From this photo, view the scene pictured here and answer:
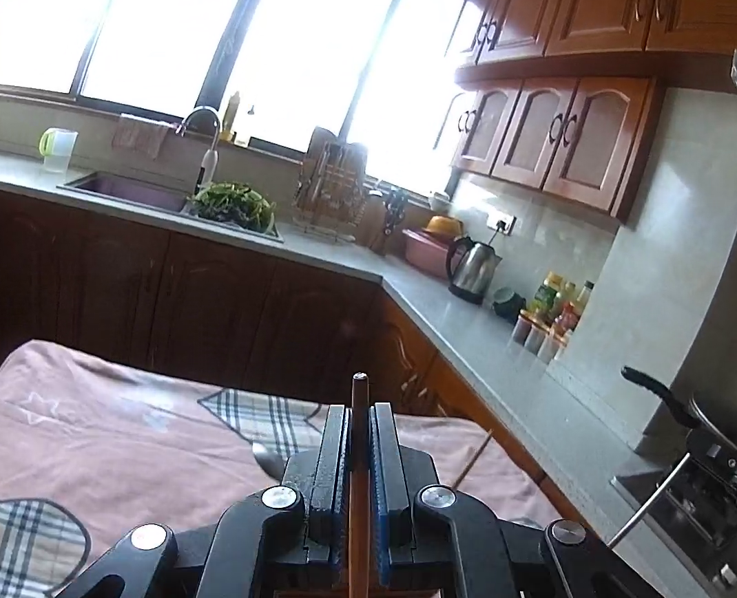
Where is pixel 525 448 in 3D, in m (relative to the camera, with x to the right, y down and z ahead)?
(0.287, 0.270, 0.705)

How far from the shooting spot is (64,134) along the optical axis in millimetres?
1202

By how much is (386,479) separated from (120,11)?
2.220 metres

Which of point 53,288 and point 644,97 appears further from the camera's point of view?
point 53,288

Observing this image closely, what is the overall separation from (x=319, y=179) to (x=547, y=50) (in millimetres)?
980

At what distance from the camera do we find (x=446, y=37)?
175.2cm

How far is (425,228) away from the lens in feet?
6.324

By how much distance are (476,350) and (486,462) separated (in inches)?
16.66

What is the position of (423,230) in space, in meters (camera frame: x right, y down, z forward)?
(0.249, -0.309, 1.886)

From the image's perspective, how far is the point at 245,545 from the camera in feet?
0.193

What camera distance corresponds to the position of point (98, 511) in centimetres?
30.9

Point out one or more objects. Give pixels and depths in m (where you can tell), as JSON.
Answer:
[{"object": "wooden chopstick", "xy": [358, 545], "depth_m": 0.104}, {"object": "silvery stick", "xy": [647, 504]}, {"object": "pink cloth", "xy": [100, 442], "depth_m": 0.392}, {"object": "sink", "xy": [134, 187], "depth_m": 1.423}, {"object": "kettle", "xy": [475, 266], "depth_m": 1.568}]

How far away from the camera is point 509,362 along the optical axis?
1058mm

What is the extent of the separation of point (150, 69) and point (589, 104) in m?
1.790

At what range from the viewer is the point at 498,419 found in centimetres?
79.6

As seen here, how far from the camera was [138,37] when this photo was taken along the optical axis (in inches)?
58.03

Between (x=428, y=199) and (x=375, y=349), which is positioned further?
(x=428, y=199)

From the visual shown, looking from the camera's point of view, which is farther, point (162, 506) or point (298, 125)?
point (298, 125)
